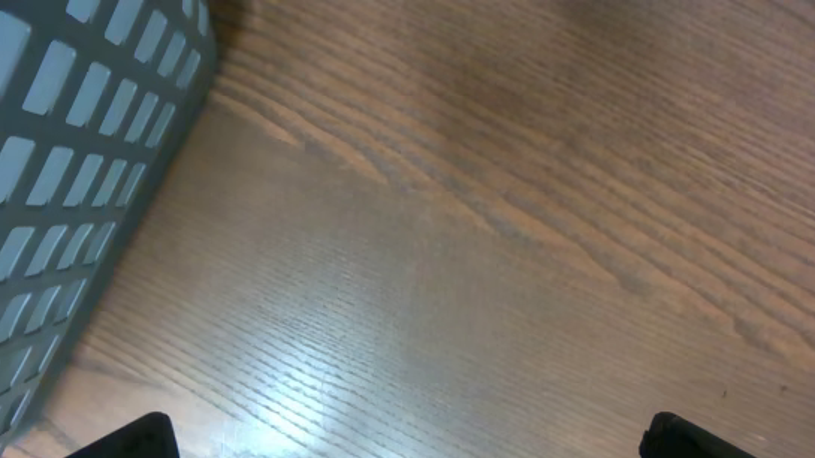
1. How far is the grey slatted basket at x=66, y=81 from the end of the gripper fingers?
180 mm
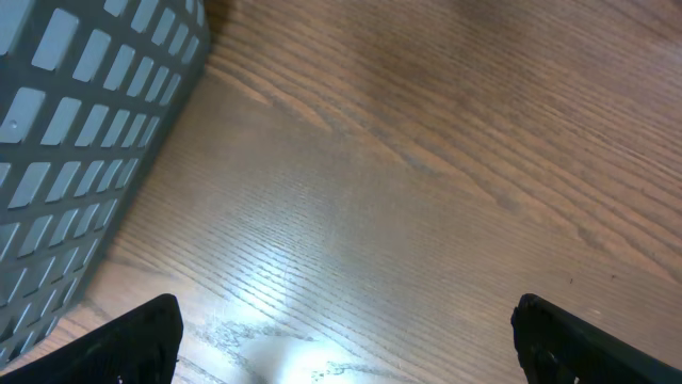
2. How far is the grey slatted basket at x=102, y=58 from the end of the gripper fingers?
180 mm
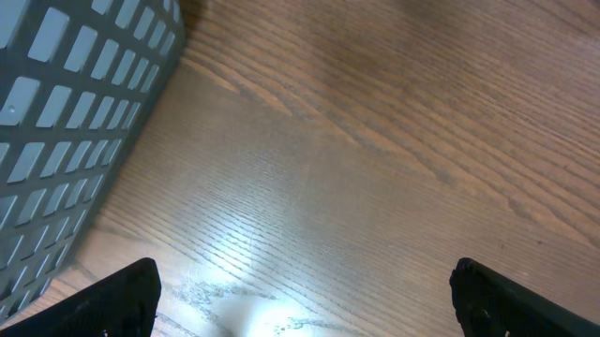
3. How far is the grey slatted basket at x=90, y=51 from the end of the gripper fingers?
180 mm
